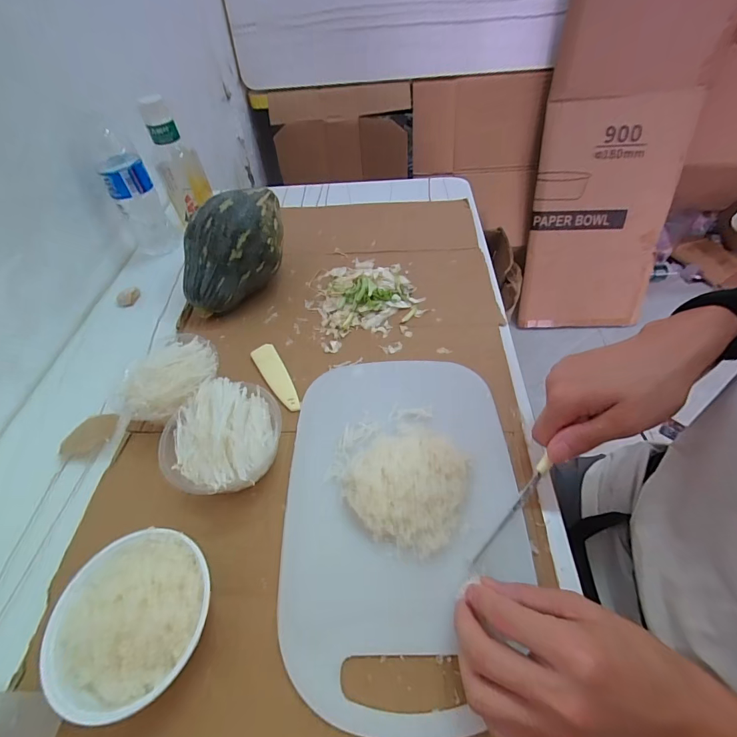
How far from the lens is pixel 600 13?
3.045ft

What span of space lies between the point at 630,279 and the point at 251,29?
1.353 metres

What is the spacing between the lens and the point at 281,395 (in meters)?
0.439

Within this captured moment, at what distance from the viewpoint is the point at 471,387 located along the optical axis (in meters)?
0.427

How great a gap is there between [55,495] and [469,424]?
1.412ft

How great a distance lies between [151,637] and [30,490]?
0.245m

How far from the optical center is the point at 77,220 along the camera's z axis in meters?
0.547

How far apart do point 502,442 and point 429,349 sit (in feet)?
0.466

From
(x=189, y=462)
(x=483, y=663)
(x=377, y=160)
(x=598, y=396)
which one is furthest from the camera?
(x=377, y=160)

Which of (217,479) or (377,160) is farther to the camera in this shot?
(377,160)

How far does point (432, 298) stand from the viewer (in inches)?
20.71

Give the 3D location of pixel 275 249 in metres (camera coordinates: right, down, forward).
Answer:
(-0.123, -0.161, 0.511)

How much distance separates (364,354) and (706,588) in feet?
1.287

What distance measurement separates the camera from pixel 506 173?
1188 mm

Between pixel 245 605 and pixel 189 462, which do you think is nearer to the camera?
pixel 245 605

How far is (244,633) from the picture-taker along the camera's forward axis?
309 millimetres

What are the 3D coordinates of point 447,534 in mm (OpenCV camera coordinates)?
(68, 141, 331)

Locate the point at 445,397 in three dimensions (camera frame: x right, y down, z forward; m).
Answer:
(0.085, 0.031, 0.420)

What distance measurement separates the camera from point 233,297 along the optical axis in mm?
522

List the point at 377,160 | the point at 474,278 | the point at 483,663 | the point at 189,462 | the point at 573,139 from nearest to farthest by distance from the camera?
the point at 483,663 < the point at 189,462 < the point at 474,278 < the point at 573,139 < the point at 377,160

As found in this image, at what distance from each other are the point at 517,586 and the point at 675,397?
18.6cm

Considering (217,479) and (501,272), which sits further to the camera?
(501,272)

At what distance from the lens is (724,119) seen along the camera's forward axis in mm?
1054
